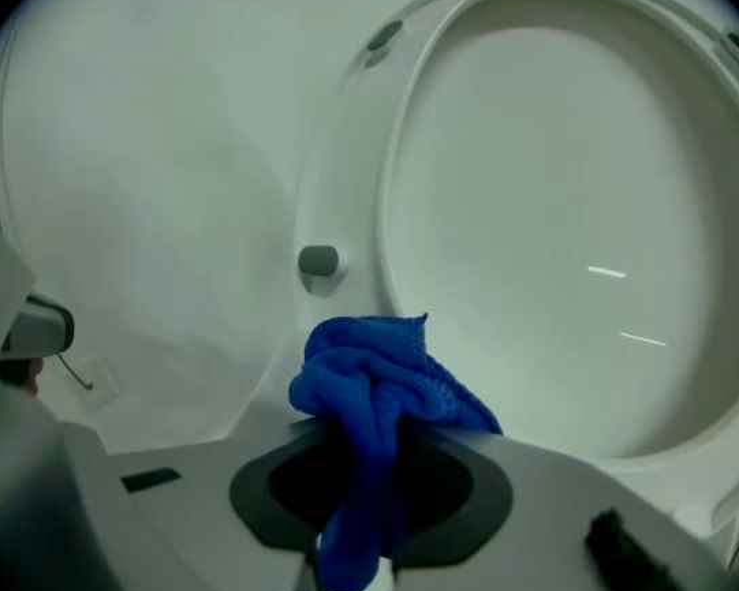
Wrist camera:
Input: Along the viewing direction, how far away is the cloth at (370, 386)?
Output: 0.095 meters.
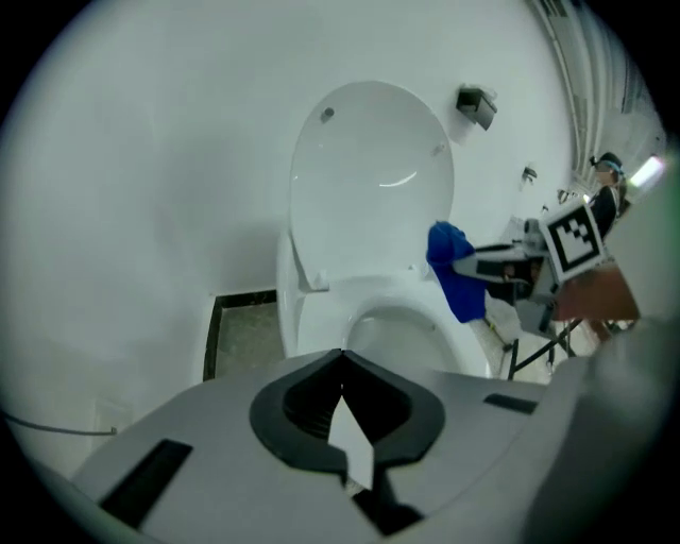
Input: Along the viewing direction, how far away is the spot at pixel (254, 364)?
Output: 0.537 meters.
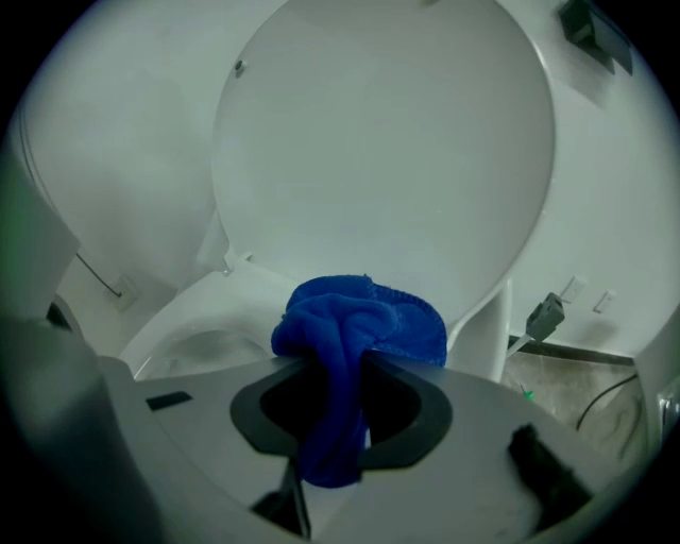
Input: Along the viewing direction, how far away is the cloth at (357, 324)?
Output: 0.099 meters.
